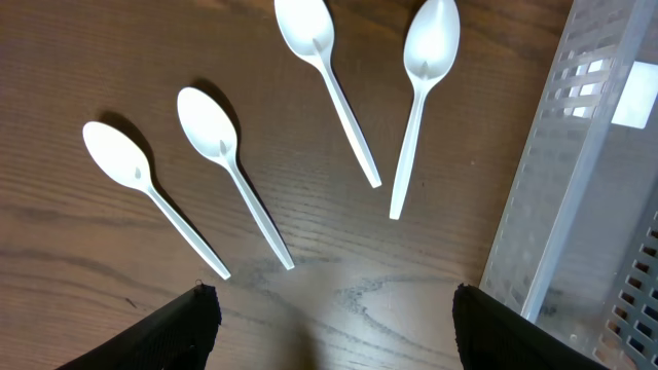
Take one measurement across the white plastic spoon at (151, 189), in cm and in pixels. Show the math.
Actual size ≈ 14.1 cm
Opposite edges: (86, 124), (211, 249)
Size in the image = √((211 - 86)² + (249 - 124)²) = 177 px
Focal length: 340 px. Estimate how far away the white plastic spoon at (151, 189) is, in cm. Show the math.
Depth = focal length × actual size / size in the image = 340 × 14.1 / 177 = 27.1 cm
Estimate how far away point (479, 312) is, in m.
0.08
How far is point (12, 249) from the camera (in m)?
0.30
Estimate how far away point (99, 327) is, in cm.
31.6
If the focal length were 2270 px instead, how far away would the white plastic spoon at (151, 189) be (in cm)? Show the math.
Depth = focal length × actual size / size in the image = 2270 × 14.1 / 177 = 180.8 cm
